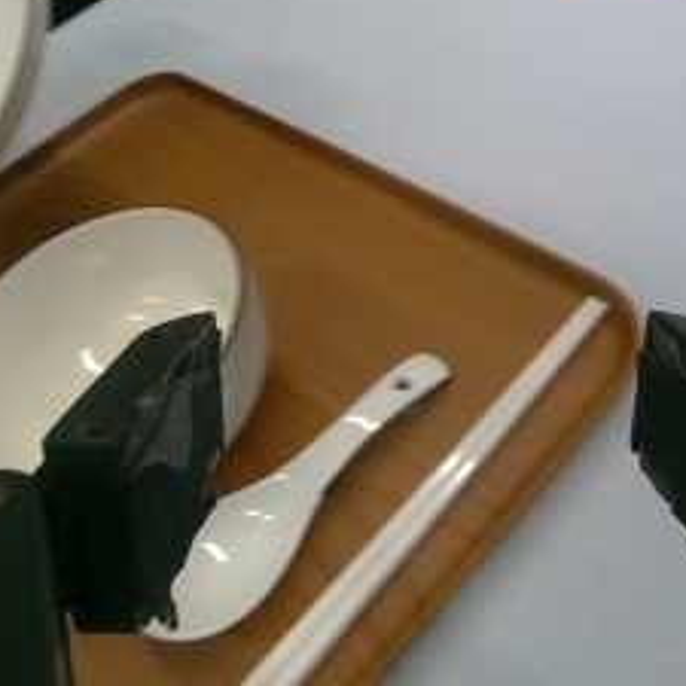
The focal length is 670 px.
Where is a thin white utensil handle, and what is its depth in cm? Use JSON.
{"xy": [339, 602], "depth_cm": 21.1}
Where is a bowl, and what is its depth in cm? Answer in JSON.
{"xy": [144, 266], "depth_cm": 26.5}
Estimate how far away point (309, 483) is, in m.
0.230
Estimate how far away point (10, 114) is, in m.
0.287
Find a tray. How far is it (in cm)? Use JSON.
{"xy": [394, 278], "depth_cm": 29.3}
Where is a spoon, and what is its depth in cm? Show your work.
Pixel: (251, 535)
Edge pixels: (169, 639), (388, 372)
Span in pixels = √((388 − 169)² + (639 − 372)²) = 345 px
Real span ≈ 11.4 cm
Depth = focal length × real span / span in pixels = 670 × 11.4 / 345 = 22.1 cm
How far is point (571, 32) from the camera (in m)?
0.380
